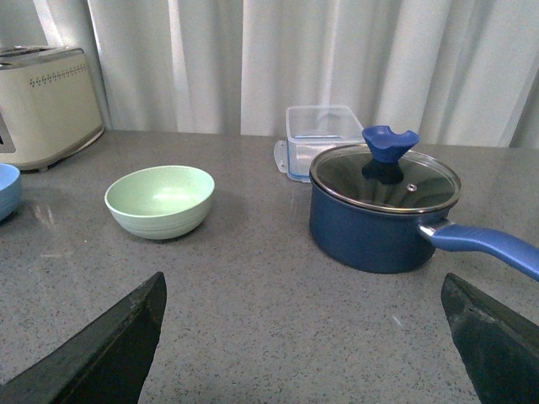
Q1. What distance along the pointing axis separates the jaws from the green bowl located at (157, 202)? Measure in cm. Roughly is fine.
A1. 34 cm.

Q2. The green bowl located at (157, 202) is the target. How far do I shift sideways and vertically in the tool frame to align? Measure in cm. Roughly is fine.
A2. It's 17 cm to the left and 17 cm down.

